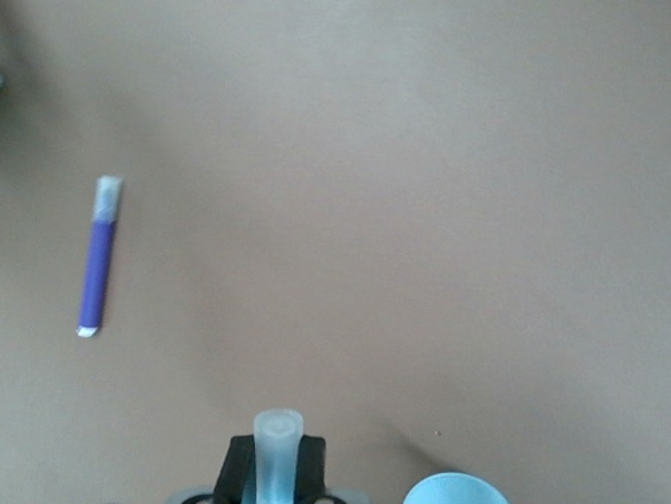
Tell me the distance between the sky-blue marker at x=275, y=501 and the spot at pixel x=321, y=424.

~24.4 centimetres

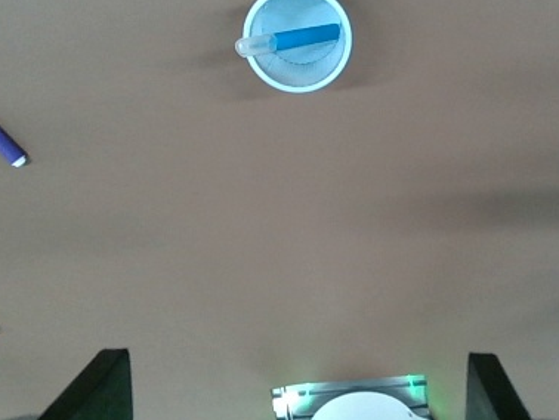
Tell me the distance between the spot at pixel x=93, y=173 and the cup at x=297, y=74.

~25.8 centimetres

